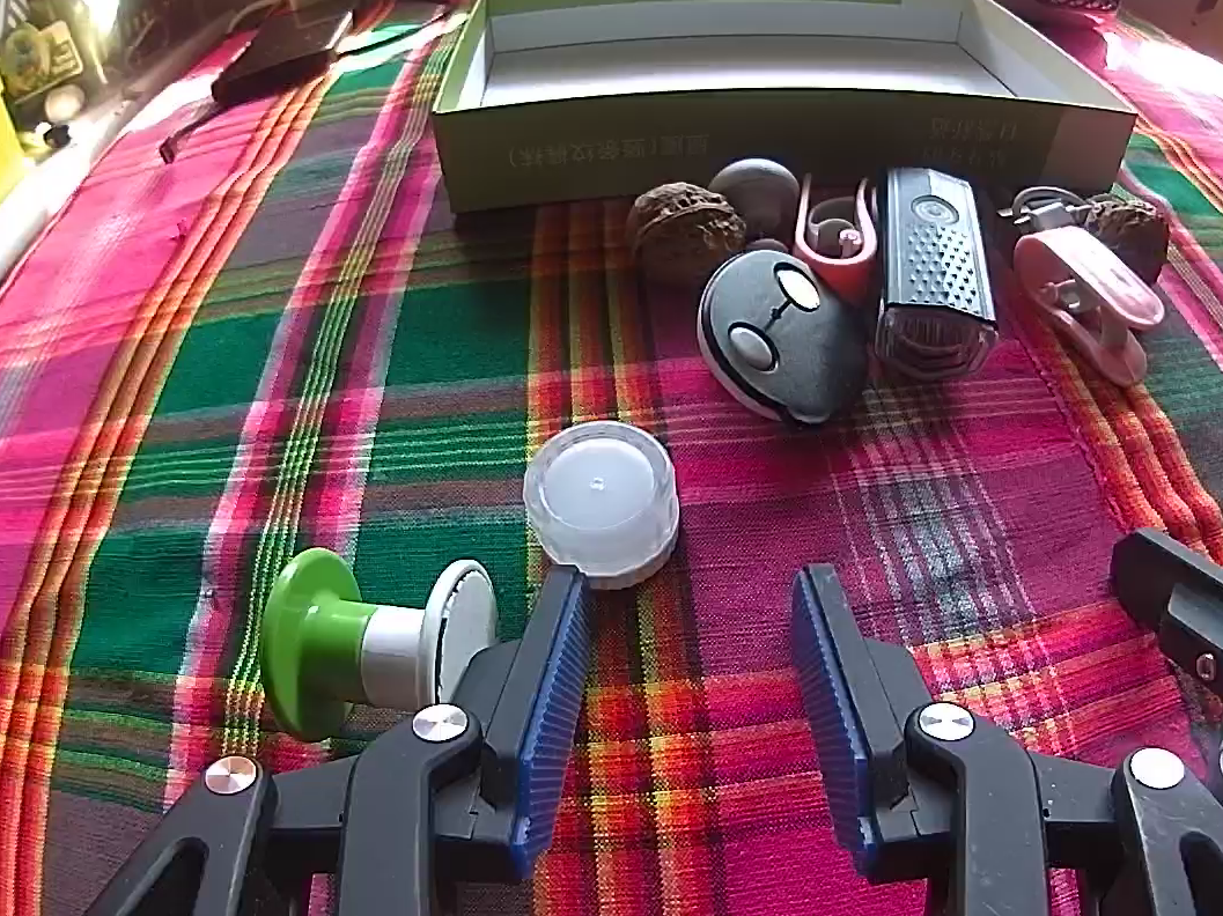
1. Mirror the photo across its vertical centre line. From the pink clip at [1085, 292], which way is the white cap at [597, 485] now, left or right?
Right
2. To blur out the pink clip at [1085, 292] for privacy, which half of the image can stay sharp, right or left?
Left
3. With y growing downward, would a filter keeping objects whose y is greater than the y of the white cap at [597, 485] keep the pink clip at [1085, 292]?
No
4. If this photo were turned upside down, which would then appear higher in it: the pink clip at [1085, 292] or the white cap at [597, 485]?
The white cap
